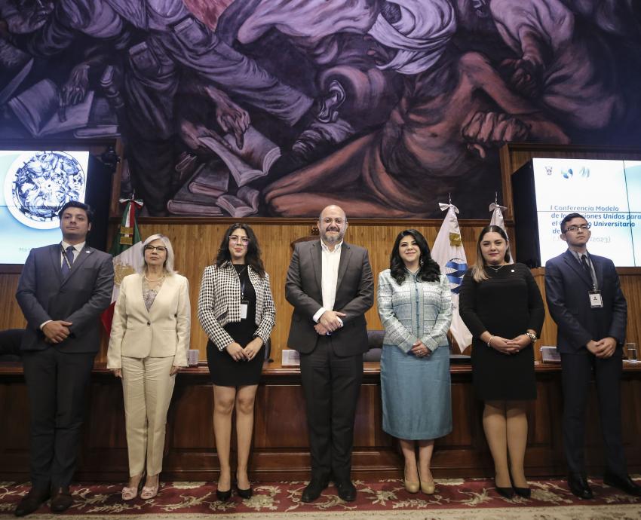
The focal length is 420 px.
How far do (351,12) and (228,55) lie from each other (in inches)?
62.0

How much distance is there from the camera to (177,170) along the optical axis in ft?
15.9

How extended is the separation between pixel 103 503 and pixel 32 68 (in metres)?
5.03

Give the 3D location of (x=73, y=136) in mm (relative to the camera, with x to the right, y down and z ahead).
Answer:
(-2896, -1446, 4879)

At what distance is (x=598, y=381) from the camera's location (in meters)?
2.62

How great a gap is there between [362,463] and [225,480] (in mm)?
885

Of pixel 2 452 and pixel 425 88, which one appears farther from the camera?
pixel 425 88

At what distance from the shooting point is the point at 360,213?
16.0 feet

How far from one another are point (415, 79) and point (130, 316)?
4.25 metres

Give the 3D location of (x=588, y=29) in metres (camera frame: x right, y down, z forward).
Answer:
(3.33, -2.87, 5.16)

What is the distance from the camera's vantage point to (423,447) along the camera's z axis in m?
2.47

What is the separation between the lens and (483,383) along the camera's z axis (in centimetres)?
248

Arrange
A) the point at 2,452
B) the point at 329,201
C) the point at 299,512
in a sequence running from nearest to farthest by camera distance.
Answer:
the point at 299,512, the point at 2,452, the point at 329,201

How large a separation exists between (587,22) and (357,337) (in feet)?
17.5

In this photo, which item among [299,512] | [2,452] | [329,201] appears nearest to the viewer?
[299,512]

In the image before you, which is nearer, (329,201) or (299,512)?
(299,512)

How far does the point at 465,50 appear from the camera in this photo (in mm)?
5105

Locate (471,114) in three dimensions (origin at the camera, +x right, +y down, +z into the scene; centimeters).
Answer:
(183, -177, 504)

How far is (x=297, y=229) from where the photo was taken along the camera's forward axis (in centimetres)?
486

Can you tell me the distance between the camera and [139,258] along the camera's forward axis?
4.57 m

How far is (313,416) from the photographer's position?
94.5 inches

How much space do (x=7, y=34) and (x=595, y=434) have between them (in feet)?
23.6

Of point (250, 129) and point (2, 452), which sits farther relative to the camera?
point (250, 129)
